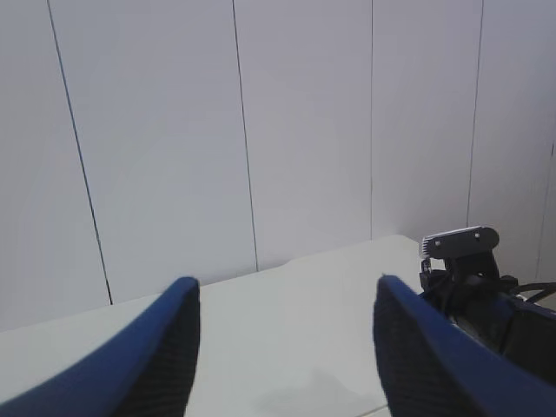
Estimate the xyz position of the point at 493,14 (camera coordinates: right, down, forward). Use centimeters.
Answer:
(64.6, -54.2, 130.3)

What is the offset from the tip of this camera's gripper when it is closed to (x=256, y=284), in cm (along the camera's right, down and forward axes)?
(-6.2, 21.2, 102.8)

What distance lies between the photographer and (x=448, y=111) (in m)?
1.347

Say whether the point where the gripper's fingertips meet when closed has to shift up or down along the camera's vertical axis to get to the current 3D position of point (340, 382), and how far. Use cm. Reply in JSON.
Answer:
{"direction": "down", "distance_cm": 30.9}

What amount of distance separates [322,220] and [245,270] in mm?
274

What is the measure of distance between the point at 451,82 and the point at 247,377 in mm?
1036

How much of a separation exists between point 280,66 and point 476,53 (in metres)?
0.651

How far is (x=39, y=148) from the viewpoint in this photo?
94.3 centimetres

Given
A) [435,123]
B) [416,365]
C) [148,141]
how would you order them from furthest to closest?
[435,123] > [148,141] > [416,365]

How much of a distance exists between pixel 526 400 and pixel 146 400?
0.063 m

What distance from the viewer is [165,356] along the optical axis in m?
0.091

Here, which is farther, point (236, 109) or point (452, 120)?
point (452, 120)

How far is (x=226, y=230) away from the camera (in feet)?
3.838

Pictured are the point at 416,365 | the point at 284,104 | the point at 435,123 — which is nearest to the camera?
the point at 416,365

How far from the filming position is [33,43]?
88.3 cm

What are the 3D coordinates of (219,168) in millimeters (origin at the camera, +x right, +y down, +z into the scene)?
(-156, -65, 1114)

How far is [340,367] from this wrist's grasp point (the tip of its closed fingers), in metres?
0.764

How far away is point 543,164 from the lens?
158.9 cm

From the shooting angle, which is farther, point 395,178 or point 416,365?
point 395,178

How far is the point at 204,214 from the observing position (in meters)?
1.133

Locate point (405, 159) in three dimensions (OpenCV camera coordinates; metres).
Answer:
(0.394, -0.107, 1.338)

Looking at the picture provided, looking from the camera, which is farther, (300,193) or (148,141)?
(300,193)

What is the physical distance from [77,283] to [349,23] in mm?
956

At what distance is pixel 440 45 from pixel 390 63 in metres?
0.179

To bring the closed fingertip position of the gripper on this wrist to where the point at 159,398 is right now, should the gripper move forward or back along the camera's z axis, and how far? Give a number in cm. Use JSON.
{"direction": "back", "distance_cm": 3.4}

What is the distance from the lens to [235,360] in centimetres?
85.8

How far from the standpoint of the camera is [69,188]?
99.0 centimetres
